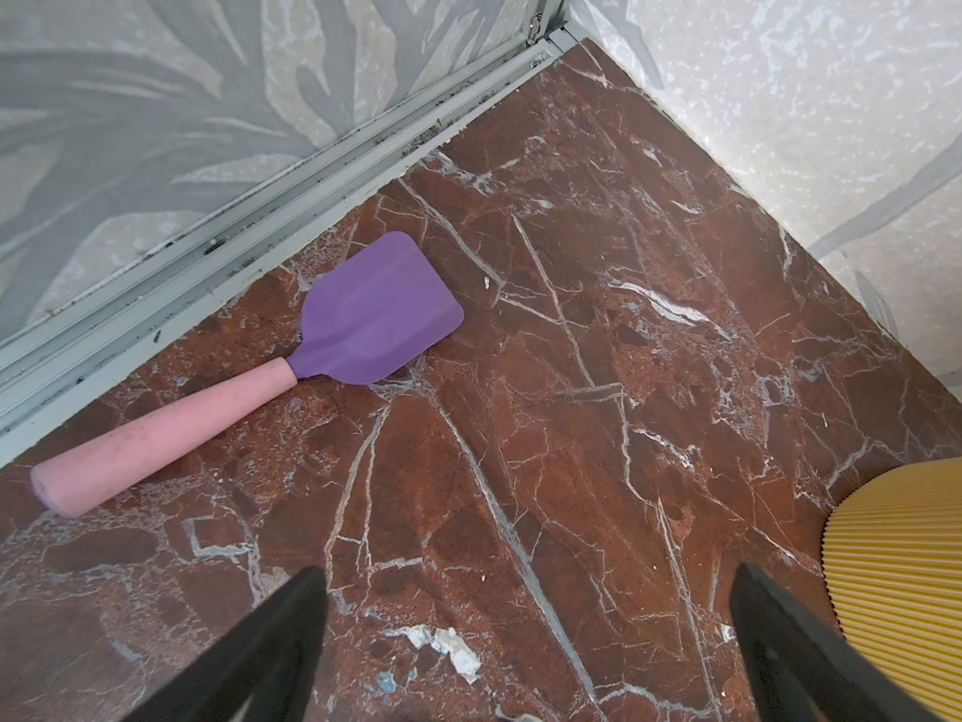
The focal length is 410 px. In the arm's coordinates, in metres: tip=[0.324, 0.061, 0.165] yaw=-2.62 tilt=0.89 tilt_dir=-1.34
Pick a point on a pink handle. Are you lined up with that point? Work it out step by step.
Pink handle: at (82, 477)
Where the gripper would land if it went straight down: (430, 556)
Error right in the image ≈ -0.151 m
Error up in the image ≈ 0.032 m
Image right, in the arm's axes = (cos(yaw), sin(yaw)) = (cos(-2.62), sin(-2.62)) = (-0.867, -0.498)
Image up, in the arm's axes = (-sin(yaw), cos(yaw)) = (0.498, -0.867)
Move = error right × image right + error up × image up = -0.151 × (-0.867, -0.498) + 0.032 × (0.498, -0.867) = (0.147, 0.047) m
Goal = tip + move = (0.324, 0.061) + (0.147, 0.047) = (0.471, 0.108) m
Distance to move = √(0.147² + 0.047²) = 0.154 m
Lined up (within 0.02 m)? 0.154 ≥ 0.02, so no
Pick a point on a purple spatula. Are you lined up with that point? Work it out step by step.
Purple spatula: at (382, 309)
Where the gripper would land if it went straight down: (430, 556)
Error right in the image ≈ -0.041 m
Error up in the image ≈ 0.129 m
Image right, in the arm's axes = (cos(yaw), sin(yaw)) = (cos(-2.62), sin(-2.62)) = (-0.867, -0.498)
Image up, in the arm's axes = (-sin(yaw), cos(yaw)) = (0.498, -0.867)
Move = error right × image right + error up × image up = -0.041 × (-0.867, -0.498) + 0.129 × (0.498, -0.867) = (0.100, -0.091) m
Goal = tip + move = (0.324, 0.061) + (0.100, -0.091) = (0.424, -0.030) m
Distance to move = √(0.100² + (-0.091)²) = 0.135 m
Lined up (within 0.02 m)? 0.135 ≥ 0.02, so no
